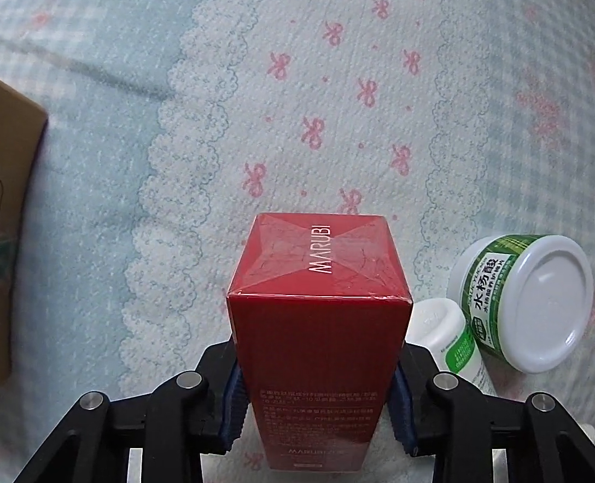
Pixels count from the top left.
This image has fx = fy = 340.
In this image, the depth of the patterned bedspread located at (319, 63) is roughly 16 cm.
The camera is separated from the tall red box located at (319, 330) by 7 cm.
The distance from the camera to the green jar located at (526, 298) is 12 cm.
